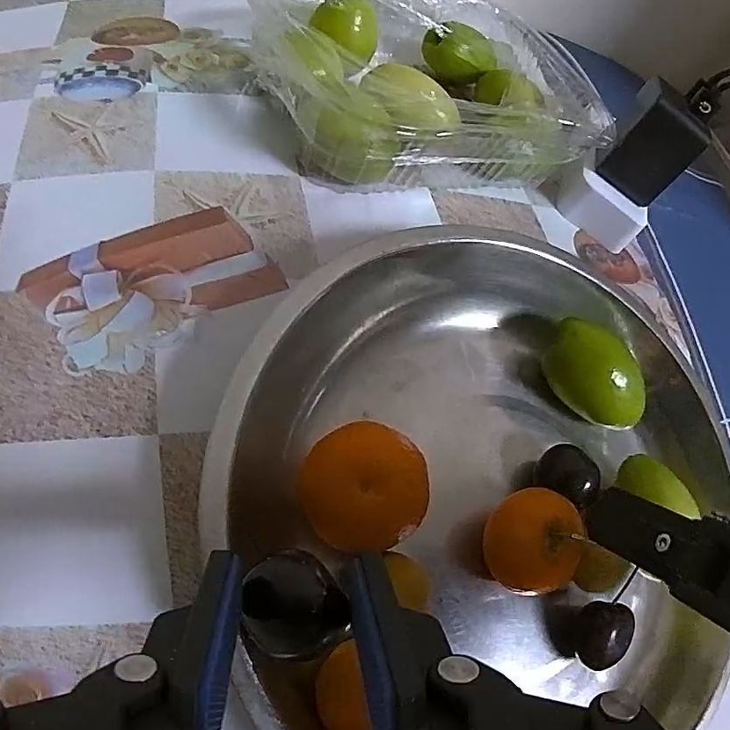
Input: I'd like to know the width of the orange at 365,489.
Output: Approximately 0.039 m
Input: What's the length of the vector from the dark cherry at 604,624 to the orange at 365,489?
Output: Approximately 0.110 m
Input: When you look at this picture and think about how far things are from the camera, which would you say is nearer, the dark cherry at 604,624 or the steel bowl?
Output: The dark cherry
